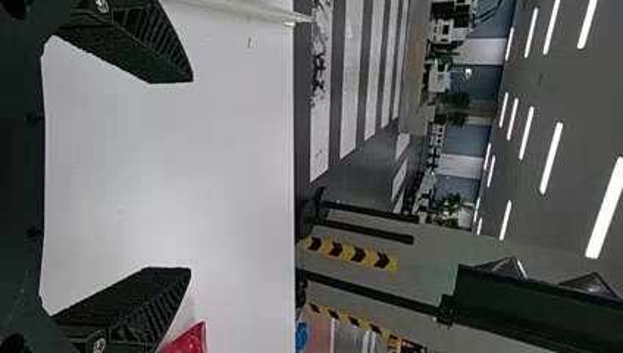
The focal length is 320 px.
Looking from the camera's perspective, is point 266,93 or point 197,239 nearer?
point 197,239

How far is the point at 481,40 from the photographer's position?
13306 millimetres

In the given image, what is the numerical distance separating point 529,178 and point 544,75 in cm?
221.3

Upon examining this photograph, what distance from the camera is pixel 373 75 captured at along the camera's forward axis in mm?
4100

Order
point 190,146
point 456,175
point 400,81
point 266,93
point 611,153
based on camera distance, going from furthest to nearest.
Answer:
point 456,175 > point 400,81 > point 611,153 > point 266,93 > point 190,146

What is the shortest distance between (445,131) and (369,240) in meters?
13.792

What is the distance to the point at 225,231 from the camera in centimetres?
48.5

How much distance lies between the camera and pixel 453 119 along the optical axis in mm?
14281

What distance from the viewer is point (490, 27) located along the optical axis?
13.011 m

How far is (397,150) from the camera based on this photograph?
6820mm

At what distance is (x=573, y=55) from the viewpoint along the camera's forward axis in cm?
517.3

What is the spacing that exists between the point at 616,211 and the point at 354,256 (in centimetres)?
279.5

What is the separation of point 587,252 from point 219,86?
4628mm

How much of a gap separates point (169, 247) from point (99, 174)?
130mm

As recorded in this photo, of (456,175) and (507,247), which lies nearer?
(507,247)

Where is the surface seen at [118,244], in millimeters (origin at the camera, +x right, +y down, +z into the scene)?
(-198, 72, 324)

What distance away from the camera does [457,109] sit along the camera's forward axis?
46.346 ft

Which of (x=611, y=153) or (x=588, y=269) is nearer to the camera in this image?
(x=588, y=269)

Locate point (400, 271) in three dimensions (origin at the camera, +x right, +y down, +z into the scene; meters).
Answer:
(0.694, 0.754, 2.487)

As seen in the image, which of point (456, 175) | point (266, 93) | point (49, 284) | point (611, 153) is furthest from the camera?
point (456, 175)

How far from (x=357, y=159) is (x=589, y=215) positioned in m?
2.817

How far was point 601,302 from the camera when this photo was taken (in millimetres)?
1372

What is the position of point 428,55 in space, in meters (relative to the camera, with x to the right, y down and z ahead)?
(3.172, -3.262, 8.626)
